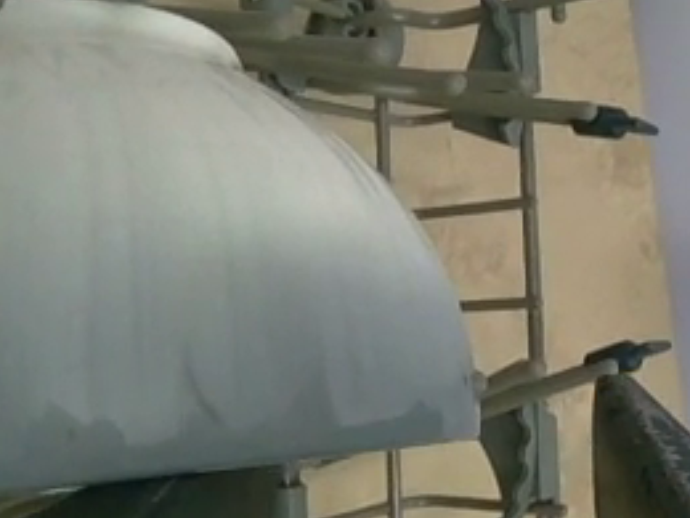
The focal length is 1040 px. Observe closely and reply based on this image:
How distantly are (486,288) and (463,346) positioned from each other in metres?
0.293

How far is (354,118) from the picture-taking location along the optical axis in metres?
0.362

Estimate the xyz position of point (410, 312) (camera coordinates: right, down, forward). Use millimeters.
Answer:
(8, 6, 128)

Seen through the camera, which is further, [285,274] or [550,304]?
[550,304]

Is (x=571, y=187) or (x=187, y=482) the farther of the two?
(x=571, y=187)

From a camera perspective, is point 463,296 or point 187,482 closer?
point 187,482

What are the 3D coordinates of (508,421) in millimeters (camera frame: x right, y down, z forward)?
(46, 45, 287)

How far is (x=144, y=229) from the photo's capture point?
0.115 metres

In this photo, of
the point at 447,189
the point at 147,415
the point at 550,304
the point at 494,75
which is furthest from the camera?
the point at 550,304

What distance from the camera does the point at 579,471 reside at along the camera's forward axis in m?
0.470

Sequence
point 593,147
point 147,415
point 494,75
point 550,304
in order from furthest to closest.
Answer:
point 593,147 → point 550,304 → point 494,75 → point 147,415

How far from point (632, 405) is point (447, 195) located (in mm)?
289

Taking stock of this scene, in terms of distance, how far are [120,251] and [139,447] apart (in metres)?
0.021

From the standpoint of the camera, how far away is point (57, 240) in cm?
11.2

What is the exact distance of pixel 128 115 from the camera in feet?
0.402

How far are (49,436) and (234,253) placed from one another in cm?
2.7

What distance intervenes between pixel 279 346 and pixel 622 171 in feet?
1.475

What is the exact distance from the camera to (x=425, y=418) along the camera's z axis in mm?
126

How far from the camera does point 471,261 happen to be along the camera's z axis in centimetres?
41.8

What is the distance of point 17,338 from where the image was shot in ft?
0.351

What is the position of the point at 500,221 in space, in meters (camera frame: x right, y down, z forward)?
(0.067, -0.016, 0.438)

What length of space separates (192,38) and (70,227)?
45mm

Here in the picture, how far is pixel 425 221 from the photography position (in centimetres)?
39.8
